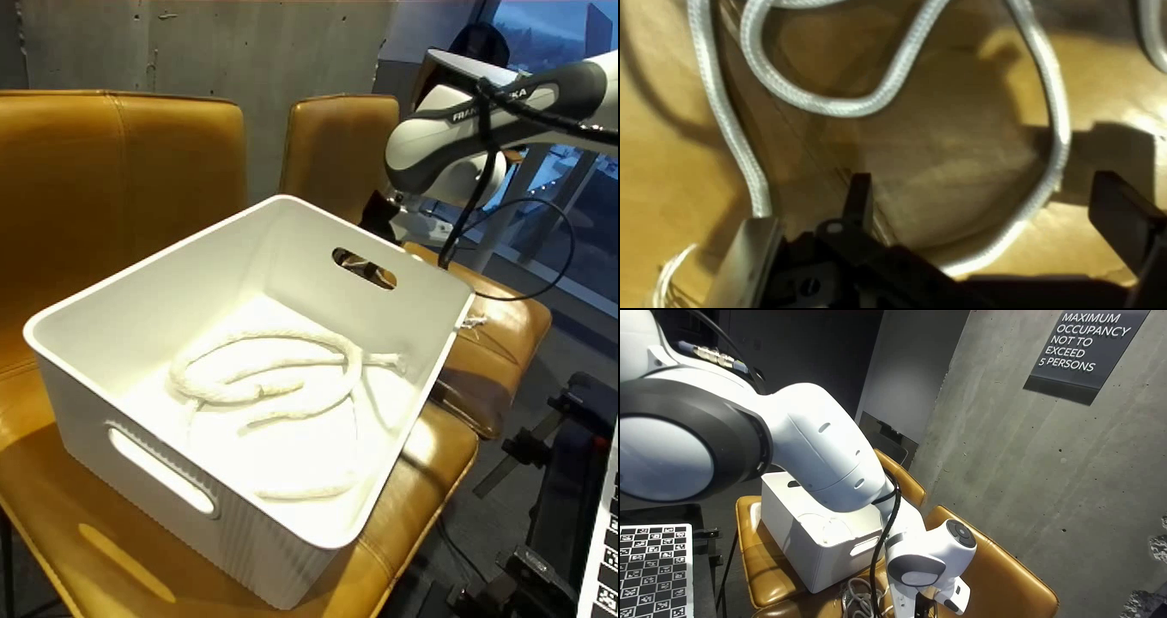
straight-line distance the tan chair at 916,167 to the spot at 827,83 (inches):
2
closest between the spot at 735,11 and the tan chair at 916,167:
spot at 735,11
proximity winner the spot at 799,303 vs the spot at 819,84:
spot at 799,303
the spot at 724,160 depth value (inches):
6
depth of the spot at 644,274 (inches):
6
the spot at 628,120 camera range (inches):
5
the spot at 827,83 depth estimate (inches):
6
